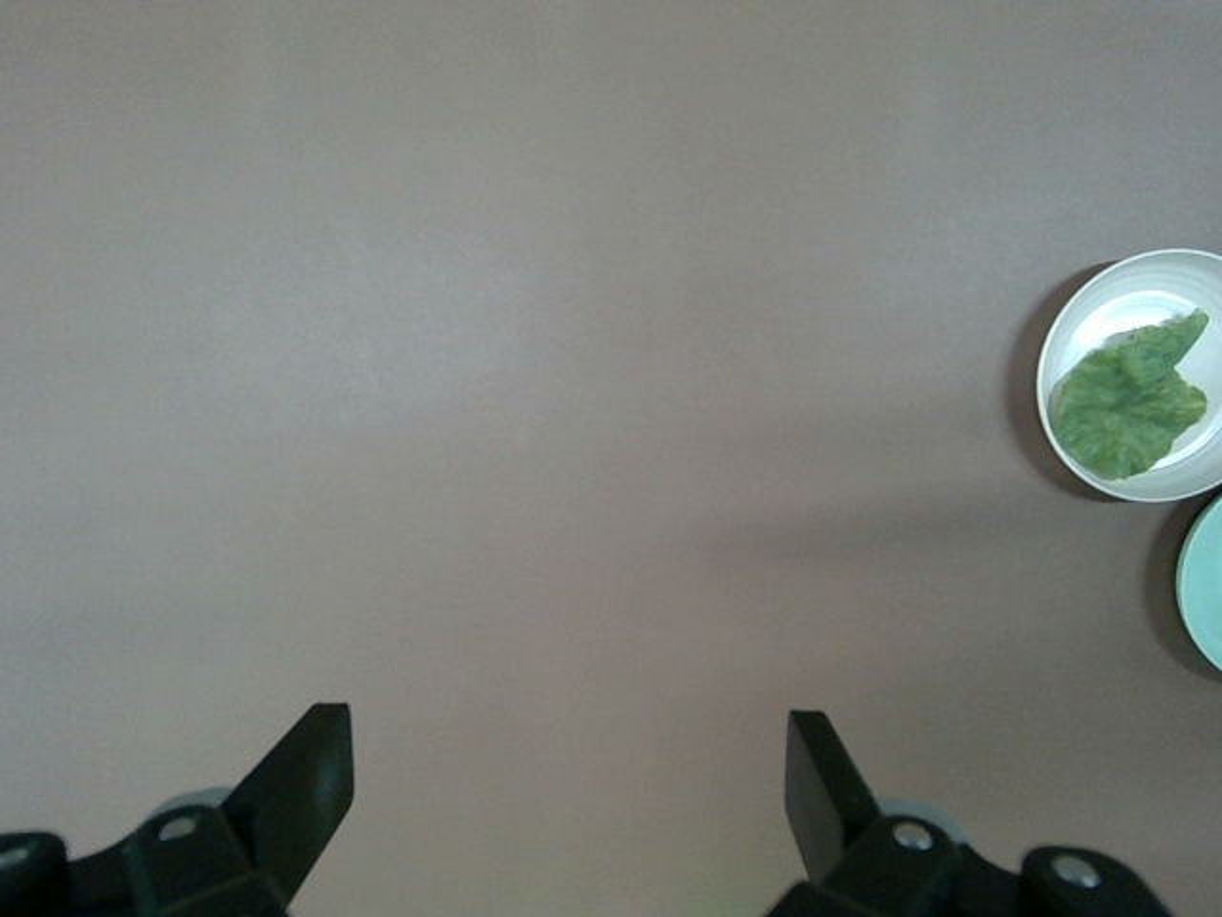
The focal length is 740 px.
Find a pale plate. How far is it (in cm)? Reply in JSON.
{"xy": [1152, 287], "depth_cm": 58.6}
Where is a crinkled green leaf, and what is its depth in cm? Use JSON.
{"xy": [1121, 405], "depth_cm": 59.8}
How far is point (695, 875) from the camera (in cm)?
66.9
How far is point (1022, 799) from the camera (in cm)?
65.3
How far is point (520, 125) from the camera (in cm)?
58.6
